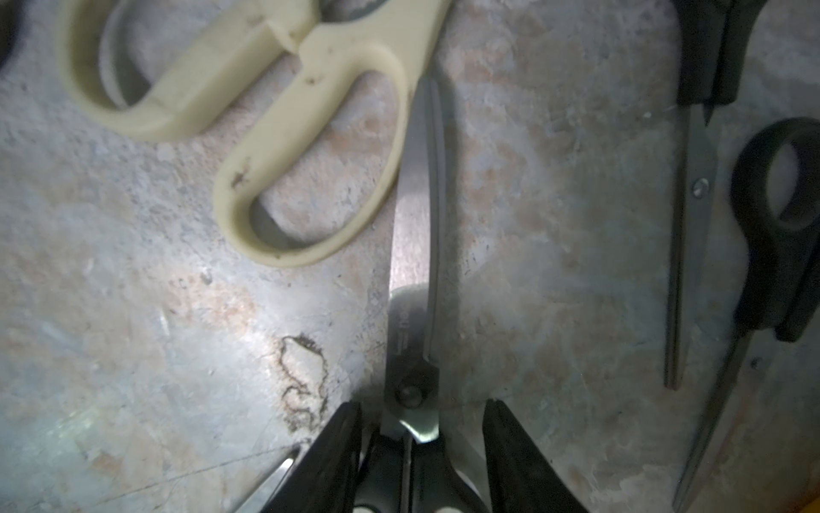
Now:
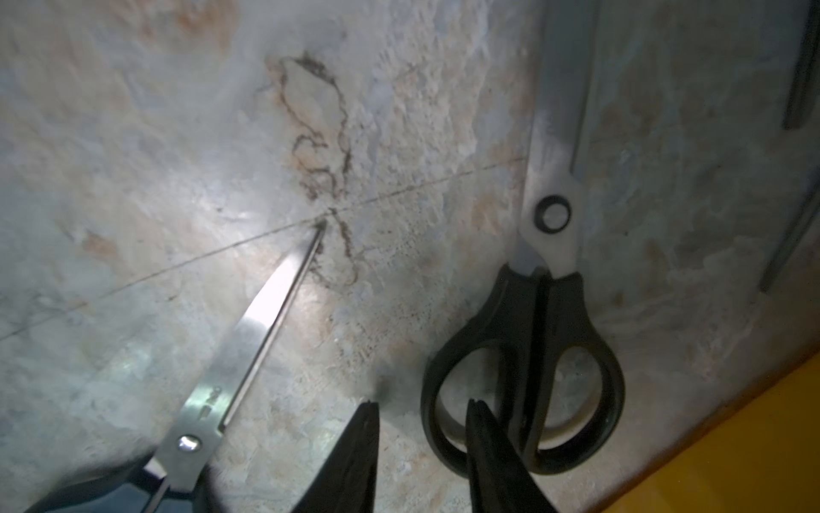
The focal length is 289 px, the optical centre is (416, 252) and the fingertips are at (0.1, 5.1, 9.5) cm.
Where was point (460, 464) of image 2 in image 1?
out of view
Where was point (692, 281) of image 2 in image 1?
[613, 500]
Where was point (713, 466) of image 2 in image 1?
out of view
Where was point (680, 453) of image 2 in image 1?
out of view
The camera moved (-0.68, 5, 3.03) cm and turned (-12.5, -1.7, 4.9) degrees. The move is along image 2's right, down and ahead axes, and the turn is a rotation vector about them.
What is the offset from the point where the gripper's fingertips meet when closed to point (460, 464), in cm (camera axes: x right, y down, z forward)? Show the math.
In image 1: out of view, so can't triangulate
Depth ≈ 10.6 cm
Right of the camera ≈ 1.6 cm
Down from the camera ≈ 7.3 cm
Offset = (right, down, depth) − fingertips = (1.6, 7.3, 10.6) − (0.1, 5.1, 9.5) = (1.5, 2.2, 1.1) cm
Is that point where the fingertips would close? no
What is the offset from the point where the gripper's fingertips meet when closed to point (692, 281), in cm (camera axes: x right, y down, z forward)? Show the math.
In image 1: (613, 500)
Lens distortion: small, but non-square pixels can throw off triangulation
Depth ≈ 10.1 cm
Right of the camera = (x − centre x) × depth ÷ focal length = (692 − 416) × 10.1 ÷ 289 = 9.6 cm
Down from the camera = (y − centre y) × depth ÷ focal length = (281 − 252) × 10.1 ÷ 289 = 1.0 cm
Offset = (right, down, depth) − fingertips = (9.6, 1.0, 10.1) − (0.1, 5.1, 9.5) = (9.5, -4.1, 0.6) cm
Is that point where the fingertips would close? no
